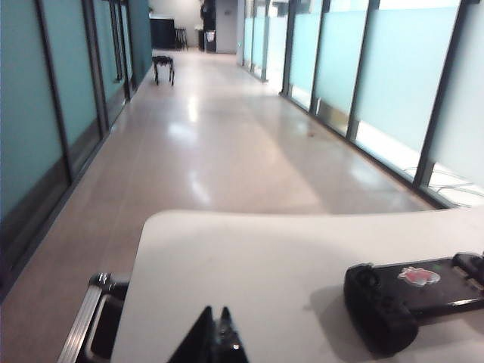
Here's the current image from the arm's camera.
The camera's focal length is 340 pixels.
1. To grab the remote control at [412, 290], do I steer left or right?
right
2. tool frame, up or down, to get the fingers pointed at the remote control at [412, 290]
down
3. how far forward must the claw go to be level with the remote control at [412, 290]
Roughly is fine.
around 24 cm
